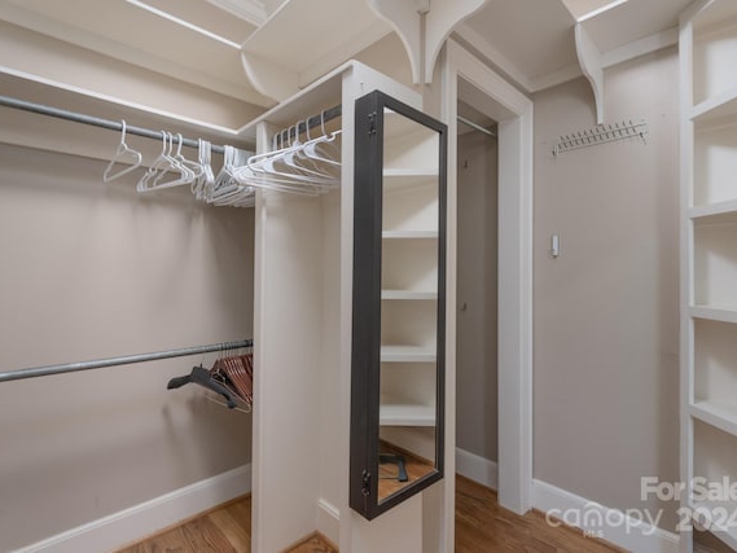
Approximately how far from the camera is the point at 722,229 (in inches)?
55.7

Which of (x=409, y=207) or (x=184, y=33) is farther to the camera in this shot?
(x=184, y=33)

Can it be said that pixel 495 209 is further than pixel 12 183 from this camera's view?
Yes

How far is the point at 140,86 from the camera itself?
164 cm

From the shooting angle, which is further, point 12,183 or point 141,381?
point 141,381

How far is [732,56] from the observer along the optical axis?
4.60ft

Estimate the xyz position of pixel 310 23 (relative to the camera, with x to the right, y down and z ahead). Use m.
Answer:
(-0.25, -1.06, 1.47)

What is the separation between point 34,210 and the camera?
145cm

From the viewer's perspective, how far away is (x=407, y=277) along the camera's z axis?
1244 mm

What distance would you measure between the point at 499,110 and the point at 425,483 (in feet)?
6.05

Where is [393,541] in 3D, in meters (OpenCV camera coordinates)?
(0.08, 0.91, 1.21)

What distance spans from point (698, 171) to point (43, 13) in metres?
2.69

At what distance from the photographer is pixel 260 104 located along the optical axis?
1985mm

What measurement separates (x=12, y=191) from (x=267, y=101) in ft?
4.05

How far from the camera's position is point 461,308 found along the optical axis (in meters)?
2.51

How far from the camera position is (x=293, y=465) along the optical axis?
168 cm

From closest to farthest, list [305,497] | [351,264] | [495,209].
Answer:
[351,264] → [305,497] → [495,209]

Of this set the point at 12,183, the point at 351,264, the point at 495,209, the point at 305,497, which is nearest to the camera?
the point at 351,264

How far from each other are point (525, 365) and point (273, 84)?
2.02 m

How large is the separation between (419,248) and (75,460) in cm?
179

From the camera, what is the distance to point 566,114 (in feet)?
6.40

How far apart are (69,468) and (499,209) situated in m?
2.54

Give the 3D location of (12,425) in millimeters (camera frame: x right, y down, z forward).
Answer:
(-1465, 611, 1411)
